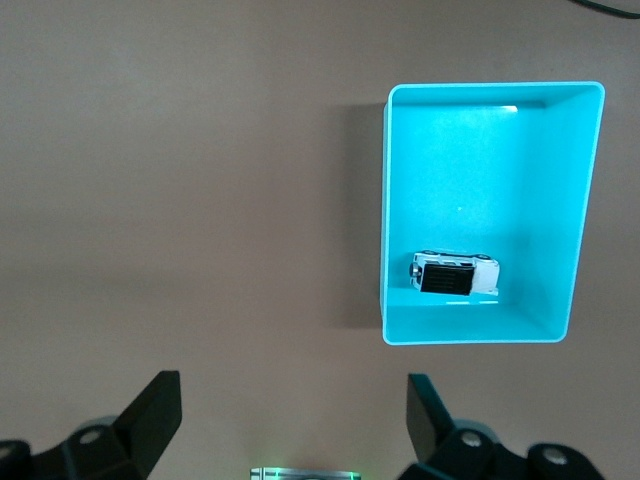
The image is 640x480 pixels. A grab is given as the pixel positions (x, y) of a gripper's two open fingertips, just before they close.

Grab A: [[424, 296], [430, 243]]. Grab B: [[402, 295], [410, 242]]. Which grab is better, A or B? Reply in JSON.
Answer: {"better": "A", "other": "slips"}

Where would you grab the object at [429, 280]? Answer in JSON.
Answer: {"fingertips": [[446, 297], [453, 247]]}

